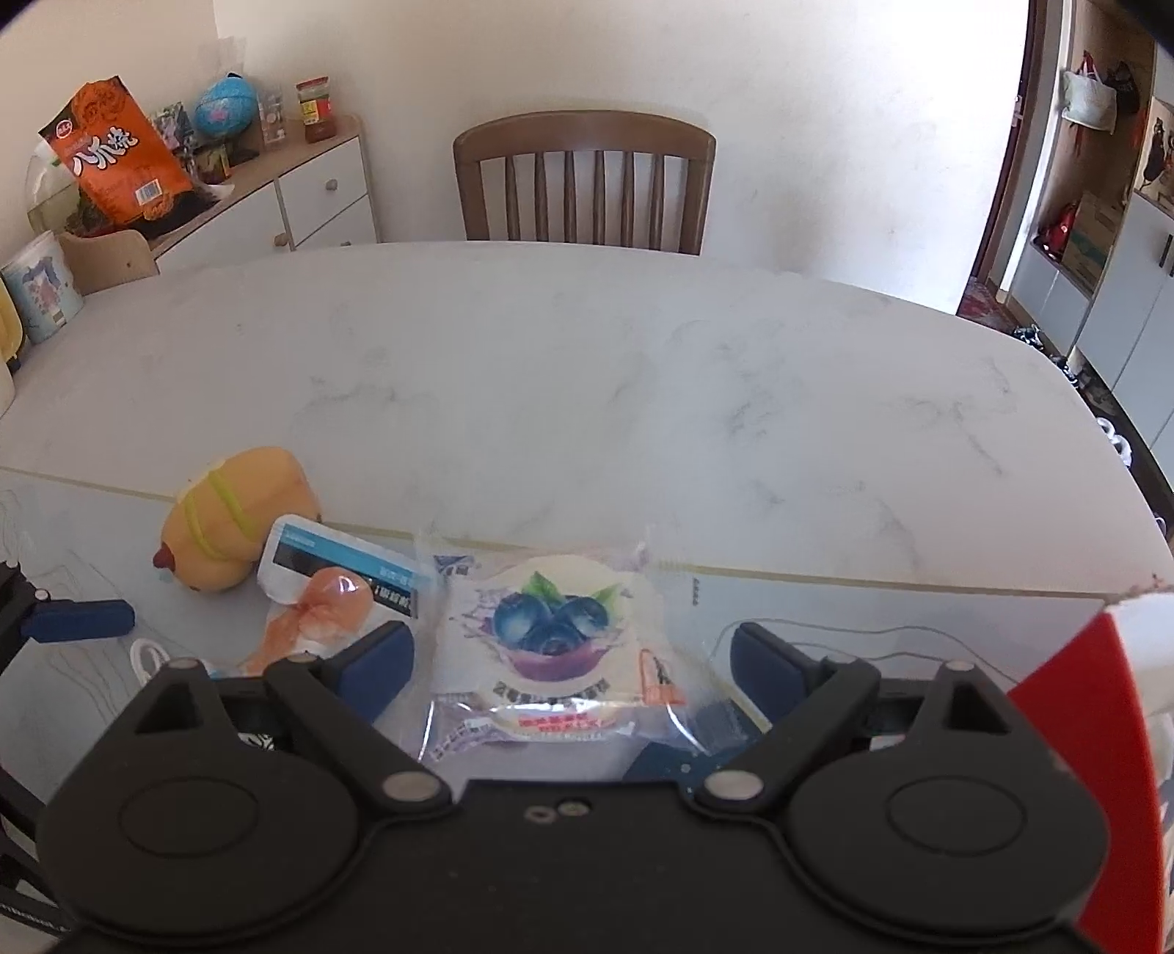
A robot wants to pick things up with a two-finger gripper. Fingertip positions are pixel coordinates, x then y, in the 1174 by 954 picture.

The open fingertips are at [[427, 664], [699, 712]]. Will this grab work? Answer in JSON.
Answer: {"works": true}

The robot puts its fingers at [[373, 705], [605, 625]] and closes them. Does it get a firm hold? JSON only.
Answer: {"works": false, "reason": "finger_hits_object"}

